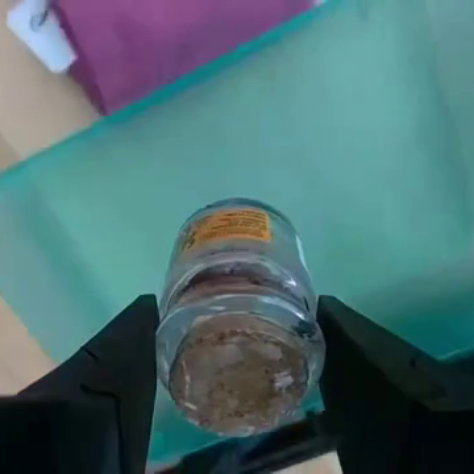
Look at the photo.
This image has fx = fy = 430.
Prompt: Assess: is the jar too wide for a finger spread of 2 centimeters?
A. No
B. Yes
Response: B

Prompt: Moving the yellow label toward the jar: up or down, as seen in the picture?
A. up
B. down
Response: B

